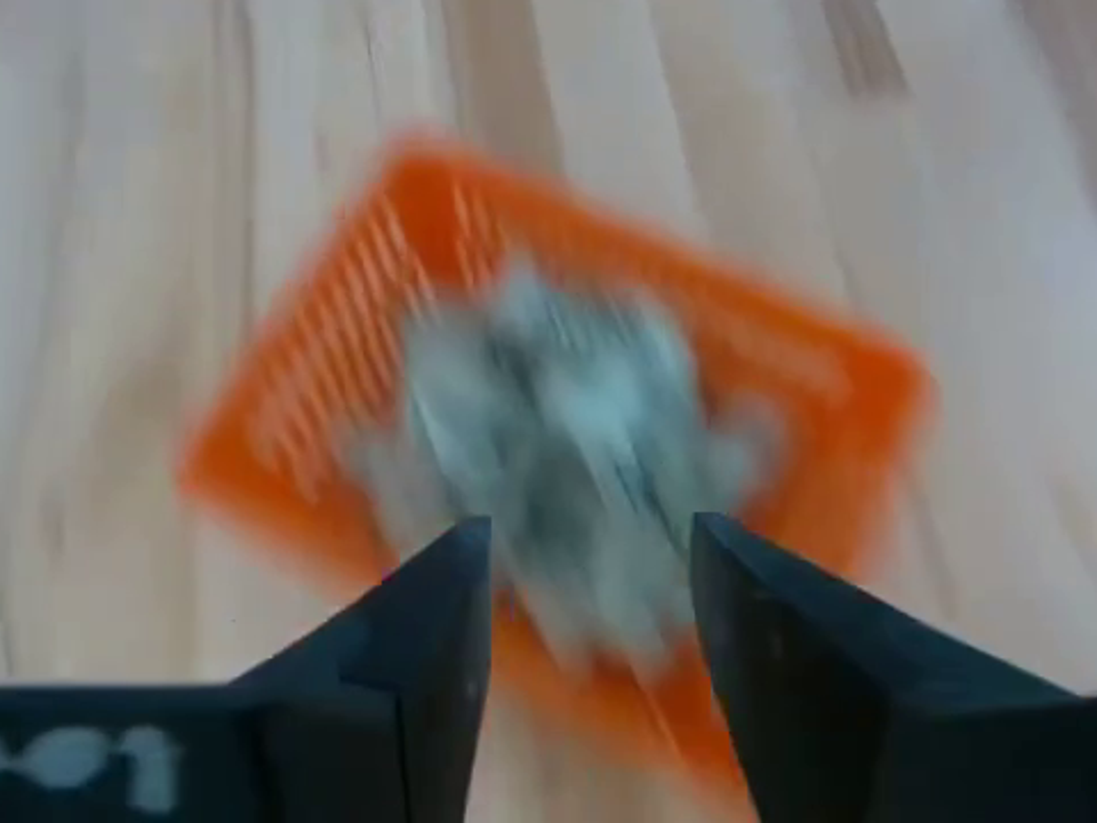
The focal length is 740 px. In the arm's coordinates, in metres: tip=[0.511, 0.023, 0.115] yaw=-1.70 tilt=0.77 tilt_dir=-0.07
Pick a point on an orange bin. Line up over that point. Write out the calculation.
Orange bin: pixel (449, 209)
Going straight down, the gripper lands at: (592, 631)
Error right in the picture ≈ -0.038 m
Error up in the picture ≈ 0.112 m
Picture right, in the arm's axes = (cos(yaw), sin(yaw)) = (cos(-1.70), sin(-1.70)) = (-0.129, -0.992)
Picture up, in the arm's axes = (-sin(yaw), cos(yaw)) = (0.992, -0.129)
Move = error right × picture right + error up × picture up = -0.038 × (-0.129, -0.992) + 0.112 × (0.992, -0.129) = (0.116, 0.023) m
New position = tip + move = (0.511, 0.023) + (0.116, 0.023) = (0.627, 0.046) m
Length of the move = √(0.116² + 0.023²) = 0.118 m
Lined up to begin with (within 0.02 m)? 0.118 ≥ 0.02, so no
